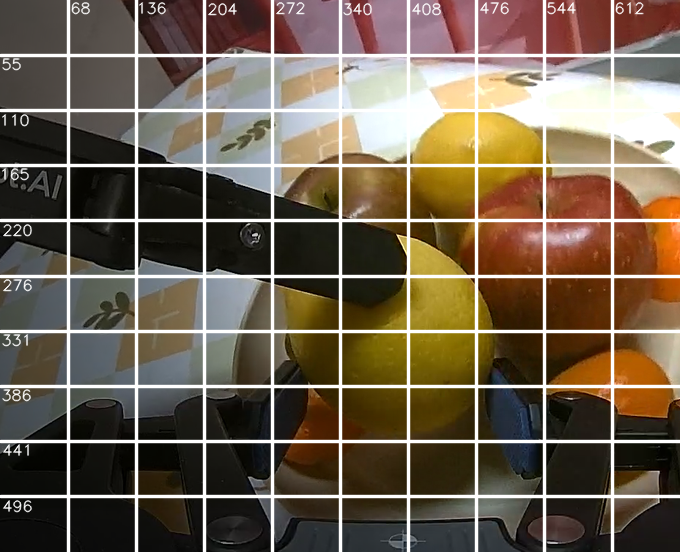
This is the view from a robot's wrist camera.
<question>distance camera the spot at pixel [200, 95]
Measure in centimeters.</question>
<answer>51.8</answer>
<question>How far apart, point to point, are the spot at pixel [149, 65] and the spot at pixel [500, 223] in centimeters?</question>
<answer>113.0</answer>
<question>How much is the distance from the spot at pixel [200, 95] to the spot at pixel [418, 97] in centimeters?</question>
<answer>26.4</answer>
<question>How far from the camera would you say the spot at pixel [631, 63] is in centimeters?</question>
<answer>78.7</answer>
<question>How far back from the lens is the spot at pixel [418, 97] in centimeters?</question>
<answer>35.0</answer>
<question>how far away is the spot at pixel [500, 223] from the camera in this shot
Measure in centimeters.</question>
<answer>15.7</answer>
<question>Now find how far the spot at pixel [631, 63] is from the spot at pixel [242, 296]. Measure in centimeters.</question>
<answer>82.9</answer>
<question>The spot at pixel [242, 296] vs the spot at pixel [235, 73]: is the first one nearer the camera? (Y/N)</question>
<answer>Y</answer>
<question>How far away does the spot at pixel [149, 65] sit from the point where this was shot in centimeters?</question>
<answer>108.6</answer>
